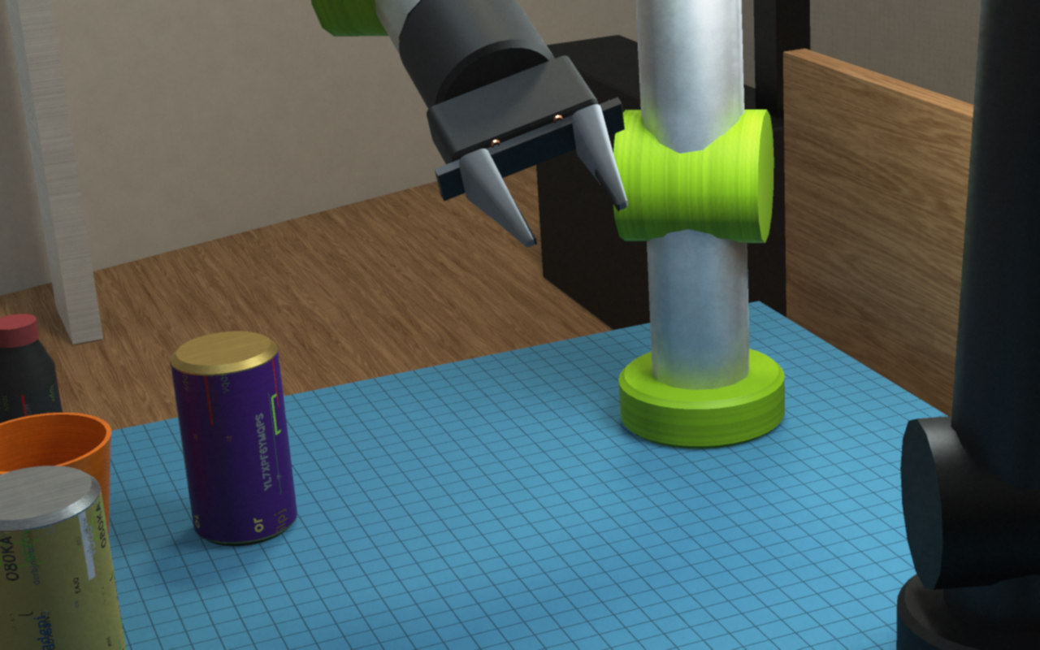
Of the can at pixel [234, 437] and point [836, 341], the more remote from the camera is point [836, 341].
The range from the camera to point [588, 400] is 131cm.
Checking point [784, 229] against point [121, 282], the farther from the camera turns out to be point [121, 282].
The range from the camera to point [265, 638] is 102cm.
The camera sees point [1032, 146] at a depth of 79cm.
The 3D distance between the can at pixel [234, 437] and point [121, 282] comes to 272cm.
